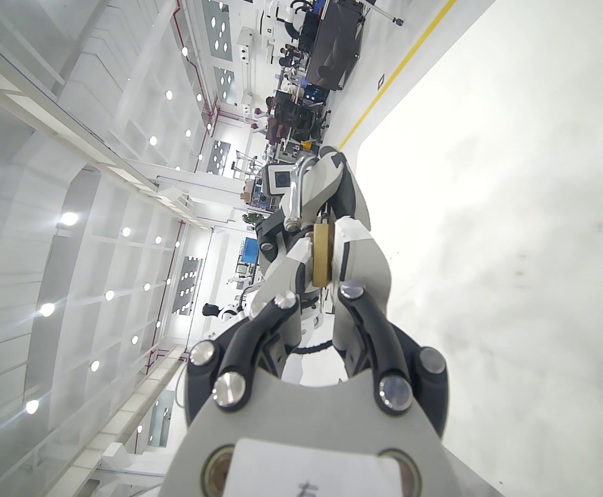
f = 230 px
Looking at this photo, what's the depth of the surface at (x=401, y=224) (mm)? Estimated at 421 mm.
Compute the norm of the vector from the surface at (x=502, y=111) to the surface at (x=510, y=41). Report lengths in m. The distance is about 0.095 m.
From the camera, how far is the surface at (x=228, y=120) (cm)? I'd say 621.3 cm.
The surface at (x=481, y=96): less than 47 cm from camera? Yes
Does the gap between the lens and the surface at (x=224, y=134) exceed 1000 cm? No
